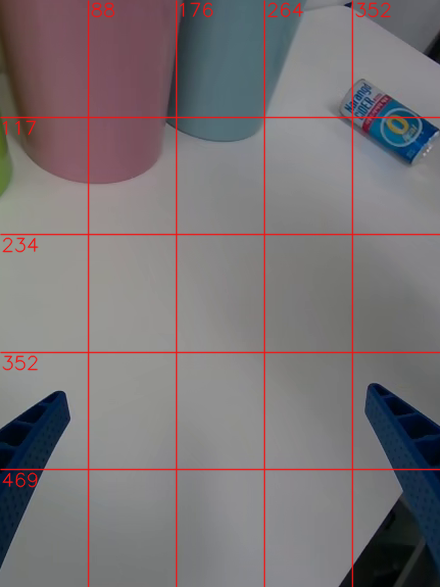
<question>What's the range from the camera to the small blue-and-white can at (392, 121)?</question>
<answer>The camera is 51.3 cm from the small blue-and-white can at (392, 121).</answer>
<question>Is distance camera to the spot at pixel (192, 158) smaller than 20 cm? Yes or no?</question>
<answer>No</answer>
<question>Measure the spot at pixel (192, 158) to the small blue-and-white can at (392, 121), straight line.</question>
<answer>Around 27.4 cm, point to point.</answer>
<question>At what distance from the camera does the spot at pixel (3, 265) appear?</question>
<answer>It's about 31.6 cm away.</answer>
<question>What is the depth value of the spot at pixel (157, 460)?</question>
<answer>It's 28.0 cm away.</answer>
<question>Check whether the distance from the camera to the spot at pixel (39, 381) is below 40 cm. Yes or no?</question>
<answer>Yes</answer>
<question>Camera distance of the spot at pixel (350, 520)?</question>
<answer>The camera is 30.1 cm from the spot at pixel (350, 520).</answer>
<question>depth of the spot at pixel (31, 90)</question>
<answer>It's roughly 30.4 cm from the lens.</answer>
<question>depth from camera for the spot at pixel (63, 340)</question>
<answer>Roughly 30.0 cm.</answer>
